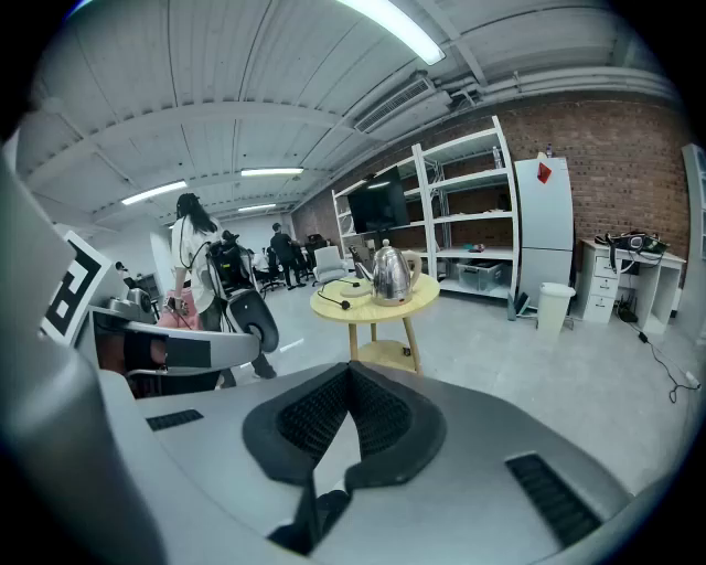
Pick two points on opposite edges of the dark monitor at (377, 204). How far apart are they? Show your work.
Physical size ≈ 70.5 cm
Edge pixels: (372, 180), (383, 230)
Size in the image = √((383 - 372)² + (230 - 180)²) = 51 px
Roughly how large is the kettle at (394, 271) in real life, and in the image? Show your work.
Physical size ≈ 19.7 cm
Edge pixels: (382, 305), (402, 251)
Size in the image = √((402 - 382)² + (305 - 251)²) = 58 px
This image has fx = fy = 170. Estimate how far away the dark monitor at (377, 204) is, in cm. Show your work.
Distance = focal length × physical size / size in the image = 170 × 70.5 / 51 = 235.0 cm
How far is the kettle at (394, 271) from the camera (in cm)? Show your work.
Distance = focal length × physical size / size in the image = 170 × 19.7 / 58 = 57.7 cm
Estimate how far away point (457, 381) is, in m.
0.881
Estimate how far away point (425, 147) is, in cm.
208.6
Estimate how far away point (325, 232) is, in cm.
500.2
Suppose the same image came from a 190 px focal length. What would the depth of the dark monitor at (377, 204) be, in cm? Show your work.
Distance = focal length × physical size / size in the image = 190 × 70.5 / 51 = 262.6 cm
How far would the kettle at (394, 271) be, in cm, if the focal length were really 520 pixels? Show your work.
Distance = focal length × physical size / size in the image = 520 × 19.7 / 58 = 176.6 cm
